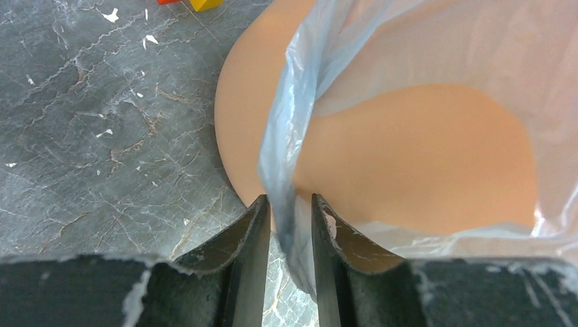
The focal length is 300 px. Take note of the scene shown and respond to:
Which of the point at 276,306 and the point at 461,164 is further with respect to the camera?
the point at 276,306

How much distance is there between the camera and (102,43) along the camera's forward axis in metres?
0.181

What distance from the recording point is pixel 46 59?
0.529ft

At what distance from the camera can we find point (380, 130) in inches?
5.61

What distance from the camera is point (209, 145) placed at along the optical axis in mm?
221

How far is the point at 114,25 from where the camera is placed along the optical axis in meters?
0.187

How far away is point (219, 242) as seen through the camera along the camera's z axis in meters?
0.088

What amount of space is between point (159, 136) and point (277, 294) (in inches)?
6.14

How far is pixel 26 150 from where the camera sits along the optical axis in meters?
0.151

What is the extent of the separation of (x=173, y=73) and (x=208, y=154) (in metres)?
0.063

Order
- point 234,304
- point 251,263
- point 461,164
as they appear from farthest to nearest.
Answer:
point 461,164 > point 251,263 > point 234,304

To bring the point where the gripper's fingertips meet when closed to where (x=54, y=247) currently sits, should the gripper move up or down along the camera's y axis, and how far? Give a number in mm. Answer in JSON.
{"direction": "down", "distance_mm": 25}

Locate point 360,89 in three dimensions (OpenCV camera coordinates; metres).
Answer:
(0.033, -0.037, 0.144)

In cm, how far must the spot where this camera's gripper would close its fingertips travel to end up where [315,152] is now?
2.8

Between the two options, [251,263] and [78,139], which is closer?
[251,263]

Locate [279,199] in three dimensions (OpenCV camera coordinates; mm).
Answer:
(-7, 18, 147)

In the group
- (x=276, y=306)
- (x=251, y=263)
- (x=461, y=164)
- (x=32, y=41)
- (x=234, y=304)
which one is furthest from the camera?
(x=276, y=306)

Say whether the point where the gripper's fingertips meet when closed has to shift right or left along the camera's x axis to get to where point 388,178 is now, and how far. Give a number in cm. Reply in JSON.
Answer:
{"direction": "right", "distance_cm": 4.8}

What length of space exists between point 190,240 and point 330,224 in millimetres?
133

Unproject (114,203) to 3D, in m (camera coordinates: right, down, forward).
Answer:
(-0.107, 0.023, 0.174)

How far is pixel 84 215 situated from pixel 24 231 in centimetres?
2.5

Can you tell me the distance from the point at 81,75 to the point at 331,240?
0.579 ft

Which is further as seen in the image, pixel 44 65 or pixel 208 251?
pixel 44 65

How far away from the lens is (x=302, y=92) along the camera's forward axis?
142 millimetres

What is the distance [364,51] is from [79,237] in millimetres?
180

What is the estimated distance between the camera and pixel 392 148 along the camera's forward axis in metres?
0.141

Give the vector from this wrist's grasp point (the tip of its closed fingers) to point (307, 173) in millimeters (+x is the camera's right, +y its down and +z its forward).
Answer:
(9, -14, 4)
